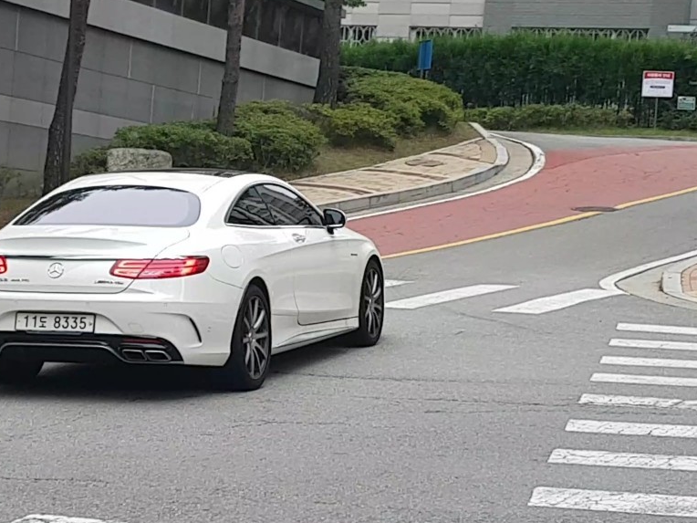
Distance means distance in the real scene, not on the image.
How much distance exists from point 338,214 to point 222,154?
14.1m

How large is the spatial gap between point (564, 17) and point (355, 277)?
49057mm

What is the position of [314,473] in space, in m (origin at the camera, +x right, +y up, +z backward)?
(-0.17, -1.05, -7.40)

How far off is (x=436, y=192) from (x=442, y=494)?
67.0 ft

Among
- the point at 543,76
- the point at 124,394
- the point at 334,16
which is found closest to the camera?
the point at 124,394

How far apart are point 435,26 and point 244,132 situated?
35893 mm

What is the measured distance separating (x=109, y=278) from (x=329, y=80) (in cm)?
2383

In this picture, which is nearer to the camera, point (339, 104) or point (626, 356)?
point (626, 356)

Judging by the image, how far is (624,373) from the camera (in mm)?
11273

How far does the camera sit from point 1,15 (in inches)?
947

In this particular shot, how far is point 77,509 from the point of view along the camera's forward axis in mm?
6481

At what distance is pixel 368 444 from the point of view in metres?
8.22

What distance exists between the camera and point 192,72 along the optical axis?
97.6ft

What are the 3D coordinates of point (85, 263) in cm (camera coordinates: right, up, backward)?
(-165, -1, -934)

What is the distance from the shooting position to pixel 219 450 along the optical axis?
792 cm

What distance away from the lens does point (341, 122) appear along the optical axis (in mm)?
30798

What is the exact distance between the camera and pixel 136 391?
997 cm

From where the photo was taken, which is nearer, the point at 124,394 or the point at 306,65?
the point at 124,394

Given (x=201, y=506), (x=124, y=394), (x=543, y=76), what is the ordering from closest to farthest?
(x=201, y=506) < (x=124, y=394) < (x=543, y=76)

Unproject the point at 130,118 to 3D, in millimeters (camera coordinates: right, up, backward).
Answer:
(-4037, 2661, -27664)

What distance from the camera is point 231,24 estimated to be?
2731 cm

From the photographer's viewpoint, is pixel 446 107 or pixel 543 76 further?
pixel 543 76

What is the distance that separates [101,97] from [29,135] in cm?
217
